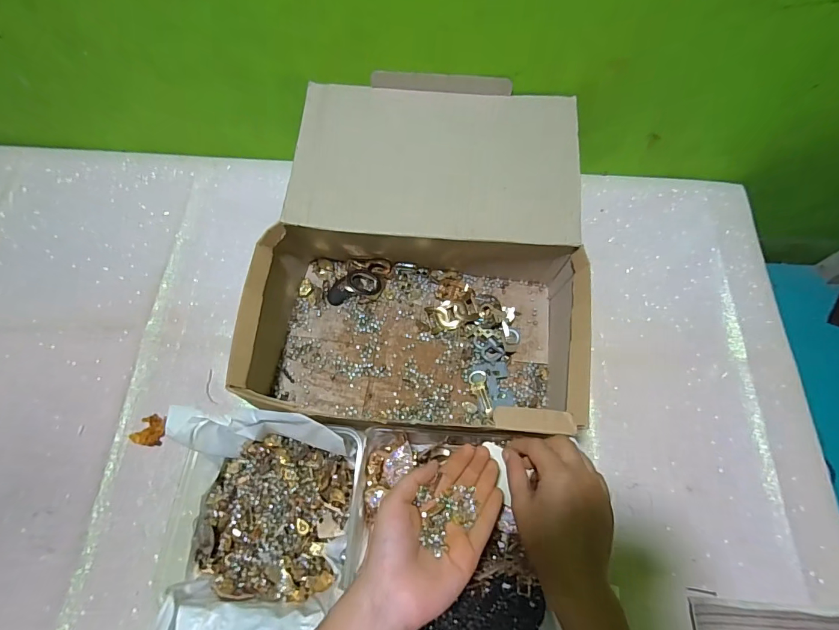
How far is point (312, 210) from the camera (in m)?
0.42
